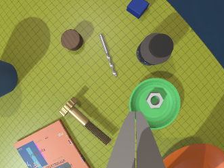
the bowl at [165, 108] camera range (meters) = 0.331
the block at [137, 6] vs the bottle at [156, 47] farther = block
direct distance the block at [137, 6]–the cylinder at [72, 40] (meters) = 0.123
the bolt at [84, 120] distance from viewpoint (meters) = 0.315
